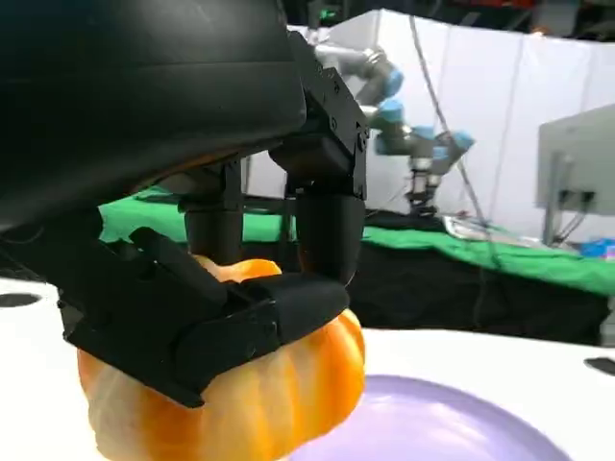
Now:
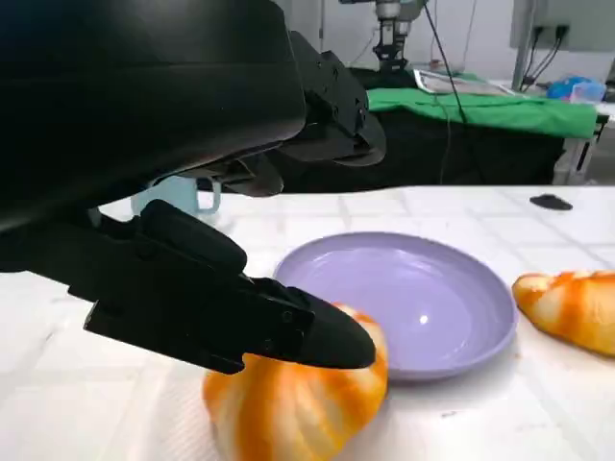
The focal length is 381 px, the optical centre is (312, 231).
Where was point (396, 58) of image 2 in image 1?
[426, 205]
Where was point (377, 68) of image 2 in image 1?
[407, 212]
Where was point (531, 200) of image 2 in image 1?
[586, 361]
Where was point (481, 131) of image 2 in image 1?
[517, 280]
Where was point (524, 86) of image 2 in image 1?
[554, 244]
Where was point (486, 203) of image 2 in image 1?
[532, 358]
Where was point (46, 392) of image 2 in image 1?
out of view
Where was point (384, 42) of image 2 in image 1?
[416, 190]
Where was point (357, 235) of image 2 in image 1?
[386, 379]
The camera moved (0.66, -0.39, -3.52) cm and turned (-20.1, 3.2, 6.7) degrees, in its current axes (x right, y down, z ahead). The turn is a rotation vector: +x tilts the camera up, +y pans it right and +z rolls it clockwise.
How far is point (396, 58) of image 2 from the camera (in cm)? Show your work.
In image 1: (426, 205)
Lens distortion: small
Corrected for the turn = (426, 205) rotated by (20.1, -3.2, -6.7) degrees = (401, 50)
Disparity in y = 50 − 58 = -8 px, too small to triangulate
Depth ≈ 128.9 cm
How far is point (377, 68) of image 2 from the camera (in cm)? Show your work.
In image 1: (407, 212)
Lens distortion: small
Corrected for the turn = (407, 212) rotated by (20.1, -3.2, -6.7) degrees = (381, 60)
Disparity in y = 60 − 68 = -8 px, too small to triangulate
Depth ≈ 136.3 cm
